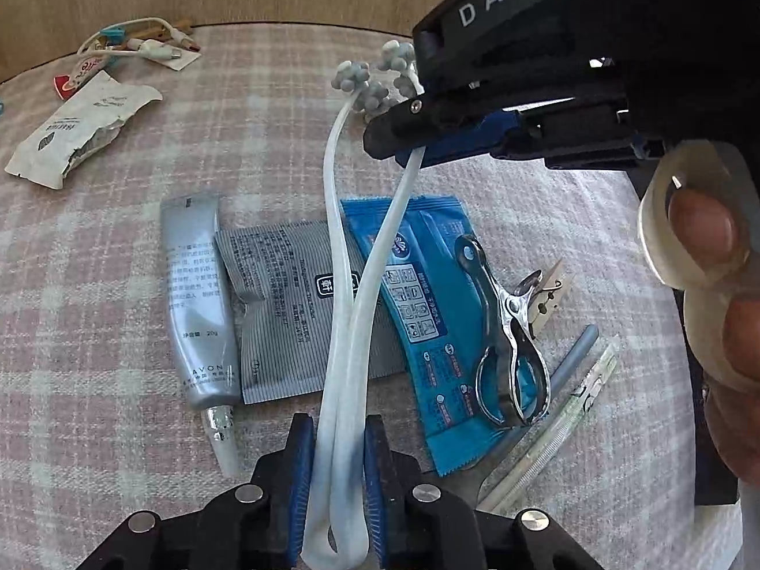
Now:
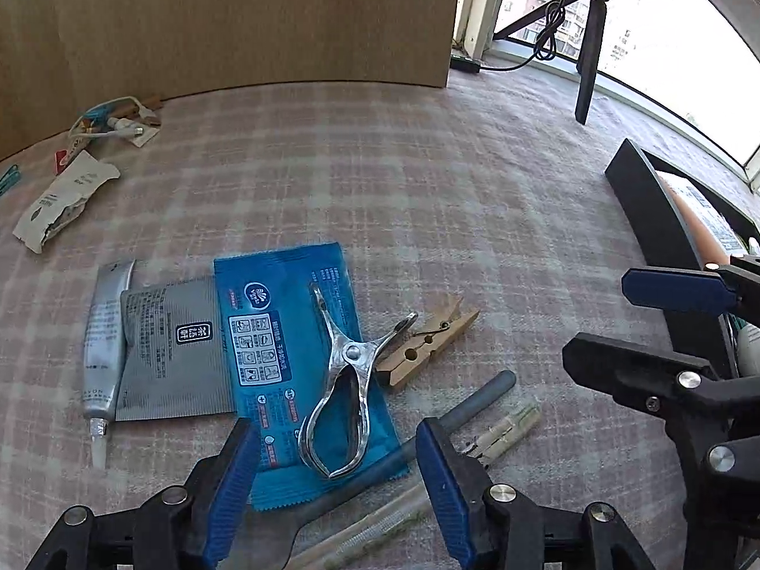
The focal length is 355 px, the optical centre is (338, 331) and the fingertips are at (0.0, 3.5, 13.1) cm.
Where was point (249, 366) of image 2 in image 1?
[409, 320]
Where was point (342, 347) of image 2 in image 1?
[504, 300]
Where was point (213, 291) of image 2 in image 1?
[349, 236]
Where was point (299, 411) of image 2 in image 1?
[462, 365]
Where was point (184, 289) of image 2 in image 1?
[309, 232]
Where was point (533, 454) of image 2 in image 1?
[612, 394]
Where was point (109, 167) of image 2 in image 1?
[145, 89]
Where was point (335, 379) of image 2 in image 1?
[509, 332]
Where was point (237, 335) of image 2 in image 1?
[390, 287]
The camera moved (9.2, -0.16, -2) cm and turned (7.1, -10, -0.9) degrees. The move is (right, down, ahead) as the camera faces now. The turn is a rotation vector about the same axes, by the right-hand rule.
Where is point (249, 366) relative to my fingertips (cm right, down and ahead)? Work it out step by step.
In image 1: (409, 320)
Lens distortion: small
Without the rotation = (409, 320) rotated by (-7.1, 10, 0.9) degrees = (477, 366)
Parallax in x = 477 − 249 = 228 px
Pixels from centre = 477 − 338 = 139 px
Depth = (focal length × move right − pixels from centre × move ahead) / parallax = (355 × 9.2 − 139 × (-2)) / 228 = (3266 − (-278)) / 228 = 3544 / 228 = 15.5 cm
Right of the camera = (x − centre x) × depth / focal length = (249 − 338) × 15.5 / 355 = -3.9 cm
Down from the camera = (y − centre y) × depth / focal length = (366 − 331) × 15.5 / 355 = 1.5 cm
Offset = (right, down, depth) − fingertips = (-3.9, 1.5, 15.5) − (0.0, 3.5, 13.1) = (-3.9, -2.0, 2.4) cm
Between the fingers? no
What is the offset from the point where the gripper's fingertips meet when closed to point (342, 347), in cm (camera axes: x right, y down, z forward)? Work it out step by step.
In image 1: (504, 300)
Lens distortion: small
Without the rotation = (504, 300) rotated by (-7.1, 10, 0.9) degrees = (587, 347)
Parallax in x = 587 − 342 = 245 px
Pixels from centre = 587 − 338 = 249 px
Depth = (focal length × move right − pixels from centre × move ahead) / parallax = (355 × 9.2 − 249 × (-2)) / 245 = (3266 − (-498)) / 245 = 3764 / 245 = 15.4 cm
Right of the camera = (x − centre x) × depth / focal length = (342 − 338) × 15.4 / 355 = 0.2 cm
Down from the camera = (y − centre y) × depth / focal length = (347 − 331) × 15.4 / 355 = 0.7 cm
Offset = (right, down, depth) − fingertips = (0.2, 0.7, 15.4) − (0.0, 3.5, 13.1) = (0.2, -2.8, 2.3) cm
Between the fingers? no
